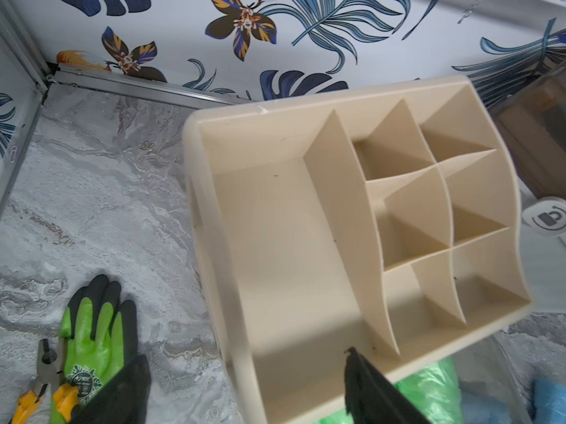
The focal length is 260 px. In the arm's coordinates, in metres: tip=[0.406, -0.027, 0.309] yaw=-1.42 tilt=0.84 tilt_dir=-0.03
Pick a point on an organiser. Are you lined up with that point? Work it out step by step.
Organiser: pixel (353, 194)
Going straight down, the gripper lands at: (235, 358)
Offset right in the picture ≈ 0.068 m
Offset up in the picture ≈ 0.084 m
Picture right, in the arm's axes = (cos(yaw), sin(yaw)) = (cos(-1.42), sin(-1.42)) = (0.150, -0.989)
Picture up, in the arm's axes = (-sin(yaw), cos(yaw)) = (0.989, 0.150)
Move = offset right * picture right + offset up * picture up = 0.068 * (0.150, -0.989) + 0.084 * (0.989, 0.150) = (0.093, -0.055) m
Goal = tip + move = (0.406, -0.027) + (0.093, -0.055) = (0.499, -0.082) m
Distance to move = sqrt(0.093^2 + (-0.055)^2) = 0.108 m
Lined up (within 0.02 m)? 0.108 >= 0.02, so no
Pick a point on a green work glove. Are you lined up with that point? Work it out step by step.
Green work glove: pixel (97, 328)
Going straight down, the gripper lands at: (235, 358)
Offset right in the picture ≈ -0.142 m
Offset up in the picture ≈ 0.012 m
Picture right, in the arm's axes = (cos(yaw), sin(yaw)) = (cos(-1.42), sin(-1.42)) = (0.150, -0.989)
Picture up, in the arm's axes = (-sin(yaw), cos(yaw)) = (0.989, 0.150)
Move = offset right * picture right + offset up * picture up = -0.142 * (0.150, -0.989) + 0.012 * (0.989, 0.150) = (-0.009, 0.142) m
Goal = tip + move = (0.406, -0.027) + (-0.009, 0.142) = (0.397, 0.115) m
Distance to move = sqrt((-0.009)^2 + 0.142^2) = 0.142 m
Lined up (within 0.02 m)? 0.142 >= 0.02, so no
